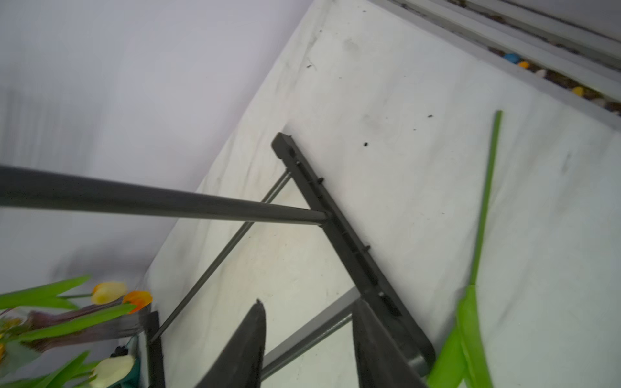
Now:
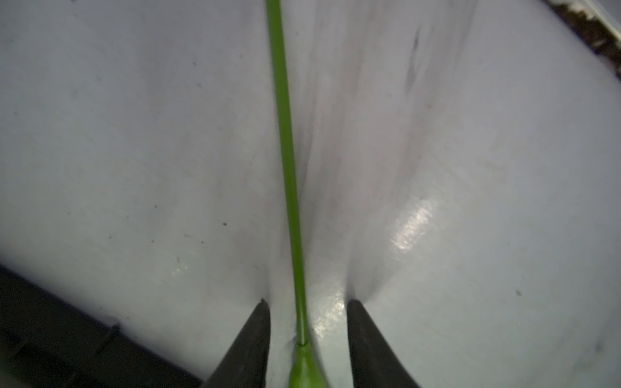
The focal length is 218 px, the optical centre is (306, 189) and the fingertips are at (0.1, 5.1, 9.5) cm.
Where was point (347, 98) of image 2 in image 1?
[525, 172]
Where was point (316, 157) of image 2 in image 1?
[502, 193]
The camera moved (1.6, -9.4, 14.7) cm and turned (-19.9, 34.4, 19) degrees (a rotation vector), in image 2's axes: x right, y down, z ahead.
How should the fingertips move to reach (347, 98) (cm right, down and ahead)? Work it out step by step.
In image 1: (525, 172)
Lens distortion: small, but non-square pixels can throw off triangulation
Estimated depth ≈ 7.7 cm
Right of the camera ≈ 1.4 cm
Down from the camera ≈ -3.0 cm
Offset = (right, down, depth) − fingertips = (1.4, -3.0, 7.7) − (0.1, 5.1, 9.5) = (1.3, -8.1, -1.8) cm
Between the fingers? no
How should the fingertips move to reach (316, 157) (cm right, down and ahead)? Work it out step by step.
In image 1: (502, 193)
Lens distortion: small
Without the rotation = (502, 193) rotated by (19.9, -34.4, -19) degrees = (325, 88)
Parallax in y = 88 − 157 = -69 px
Pixels from centre = 88 − 189 = -101 px
Depth = (focal length × move down − pixels from centre × move ahead) ÷ parallax = (218 × (-9.4) − (-101) × 14.7) ÷ (-69) = (-2049.2 − (-1484.7)) ÷ (-69) = -564.5 ÷ (-69) = 8.2 cm
Right of the camera = (x − centre x) × depth ÷ focal length = (316 − 306) × 8.2 ÷ 218 = 0.4 cm
Down from the camera = (y − centre y) × depth ÷ focal length = (157 − 189) × 8.2 ÷ 218 = -1.2 cm
Offset = (right, down, depth) − fingertips = (0.4, -1.2, 8.2) − (0.1, 5.1, 9.5) = (0.3, -6.3, -1.3) cm
Between the fingers? no
